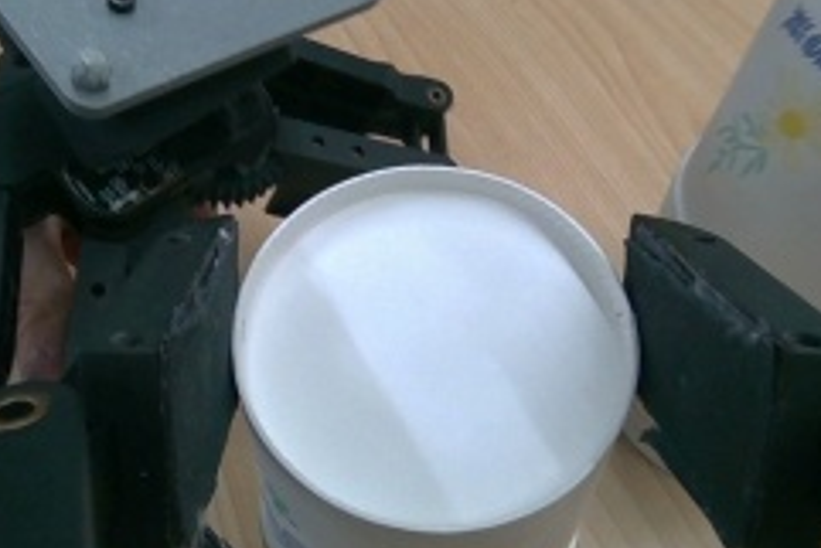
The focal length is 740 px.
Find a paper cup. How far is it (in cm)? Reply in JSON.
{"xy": [434, 342], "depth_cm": 9.1}
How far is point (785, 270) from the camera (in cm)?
15.6
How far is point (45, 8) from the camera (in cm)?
10.8
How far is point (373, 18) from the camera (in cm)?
40.9
